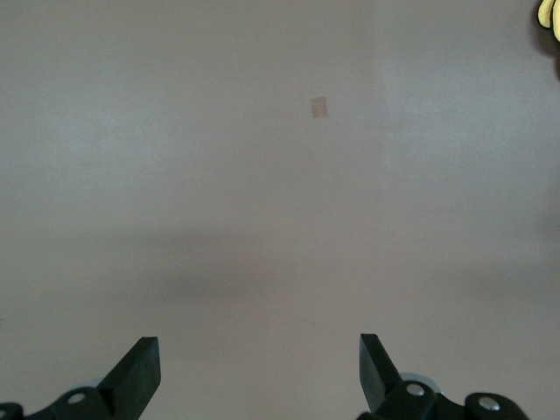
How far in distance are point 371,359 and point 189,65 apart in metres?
0.527

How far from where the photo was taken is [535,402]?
0.553 meters

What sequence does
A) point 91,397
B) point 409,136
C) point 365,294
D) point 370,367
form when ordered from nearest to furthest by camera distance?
point 91,397 < point 370,367 < point 409,136 < point 365,294

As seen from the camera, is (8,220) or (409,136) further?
(8,220)

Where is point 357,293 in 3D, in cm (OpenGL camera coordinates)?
(12.2, -13.0, -55.3)

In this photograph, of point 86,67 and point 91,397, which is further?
point 86,67

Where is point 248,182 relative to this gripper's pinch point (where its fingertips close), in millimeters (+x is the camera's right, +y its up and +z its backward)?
(-45, 113, -380)

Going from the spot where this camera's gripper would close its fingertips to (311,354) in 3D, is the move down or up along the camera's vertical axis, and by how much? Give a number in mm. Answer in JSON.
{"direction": "down", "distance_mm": 177}

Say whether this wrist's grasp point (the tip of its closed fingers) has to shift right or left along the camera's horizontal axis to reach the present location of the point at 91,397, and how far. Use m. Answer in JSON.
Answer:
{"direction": "left", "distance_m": 0.049}

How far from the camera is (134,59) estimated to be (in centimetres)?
53.5

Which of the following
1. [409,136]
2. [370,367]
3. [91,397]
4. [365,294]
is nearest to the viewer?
[91,397]

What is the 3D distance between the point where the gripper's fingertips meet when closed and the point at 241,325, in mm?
435

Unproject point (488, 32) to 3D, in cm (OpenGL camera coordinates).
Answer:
(30.1, 26.4, -49.1)

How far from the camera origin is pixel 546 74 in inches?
19.35

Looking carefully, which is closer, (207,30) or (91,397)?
(91,397)

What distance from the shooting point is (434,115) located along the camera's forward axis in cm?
51.0

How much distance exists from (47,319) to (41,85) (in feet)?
1.332

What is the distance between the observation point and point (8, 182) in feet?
1.894

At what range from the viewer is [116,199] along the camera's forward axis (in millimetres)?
566

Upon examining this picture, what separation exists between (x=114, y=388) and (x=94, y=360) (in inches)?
23.80

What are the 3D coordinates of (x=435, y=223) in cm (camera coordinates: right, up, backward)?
(23.9, -1.5, -53.0)

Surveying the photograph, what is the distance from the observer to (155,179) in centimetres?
55.7

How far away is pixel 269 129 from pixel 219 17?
0.188 m

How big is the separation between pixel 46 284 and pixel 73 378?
0.590 ft

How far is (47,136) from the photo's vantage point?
22.12 inches

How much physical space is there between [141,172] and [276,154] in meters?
0.226

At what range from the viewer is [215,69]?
1.730 ft
